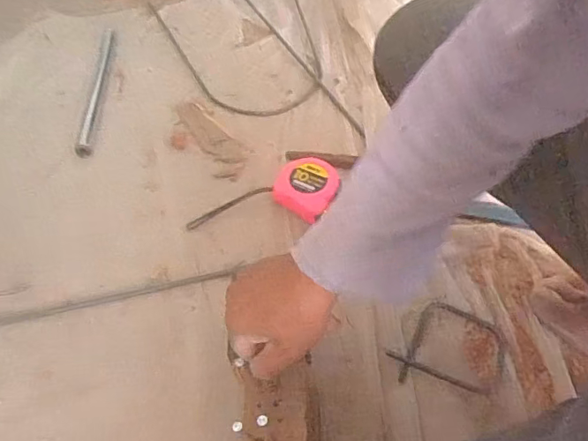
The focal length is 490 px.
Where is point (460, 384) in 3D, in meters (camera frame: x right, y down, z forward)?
(0.180, 0.177, 0.535)

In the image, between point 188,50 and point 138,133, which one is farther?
point 188,50

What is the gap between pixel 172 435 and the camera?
51.5 centimetres

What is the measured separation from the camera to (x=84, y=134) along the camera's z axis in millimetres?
773

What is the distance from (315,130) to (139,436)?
0.503m

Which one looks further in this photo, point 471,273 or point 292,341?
point 471,273

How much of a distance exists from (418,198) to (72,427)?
42.6 cm

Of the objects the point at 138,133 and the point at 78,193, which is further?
the point at 138,133

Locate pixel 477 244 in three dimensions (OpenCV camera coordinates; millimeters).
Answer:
(242, 32, 652)

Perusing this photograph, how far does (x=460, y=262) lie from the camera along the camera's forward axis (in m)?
0.638

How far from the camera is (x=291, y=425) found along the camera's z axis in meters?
0.430

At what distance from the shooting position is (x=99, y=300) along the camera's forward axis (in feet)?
1.984

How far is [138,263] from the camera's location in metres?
0.637

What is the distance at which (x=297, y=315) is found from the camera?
375mm

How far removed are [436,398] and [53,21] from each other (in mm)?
957

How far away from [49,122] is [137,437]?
0.535 metres

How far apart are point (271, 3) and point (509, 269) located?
2.519 ft

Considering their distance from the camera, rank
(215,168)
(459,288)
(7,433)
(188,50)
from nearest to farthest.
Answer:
(7,433), (459,288), (215,168), (188,50)

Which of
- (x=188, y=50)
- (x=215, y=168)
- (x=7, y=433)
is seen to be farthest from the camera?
(x=188, y=50)

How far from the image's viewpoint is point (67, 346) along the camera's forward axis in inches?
22.15

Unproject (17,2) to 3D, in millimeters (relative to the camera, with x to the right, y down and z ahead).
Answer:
(-582, -459, 1038)

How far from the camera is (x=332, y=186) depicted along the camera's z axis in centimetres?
67.6

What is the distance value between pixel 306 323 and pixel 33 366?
351 mm
